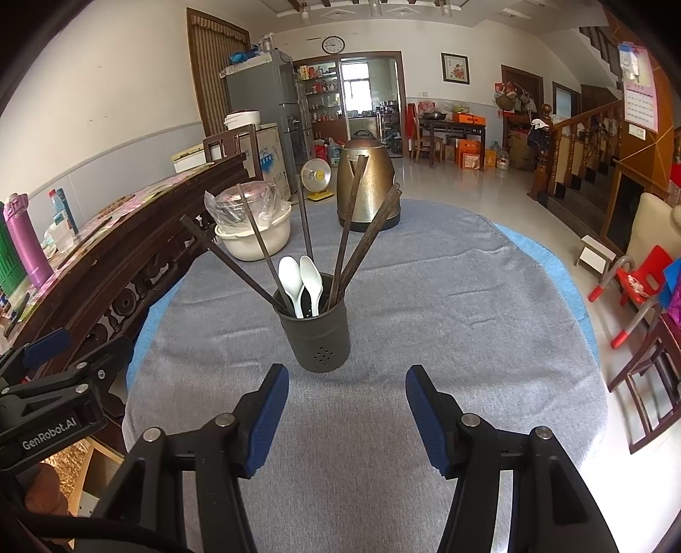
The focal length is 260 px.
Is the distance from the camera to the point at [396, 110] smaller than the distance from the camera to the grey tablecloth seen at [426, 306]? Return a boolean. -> false
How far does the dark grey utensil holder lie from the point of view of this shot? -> 27.8 centimetres from the camera.
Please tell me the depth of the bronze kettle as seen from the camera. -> About 52.7 centimetres.
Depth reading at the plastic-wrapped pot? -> I'd say 49.3 centimetres.
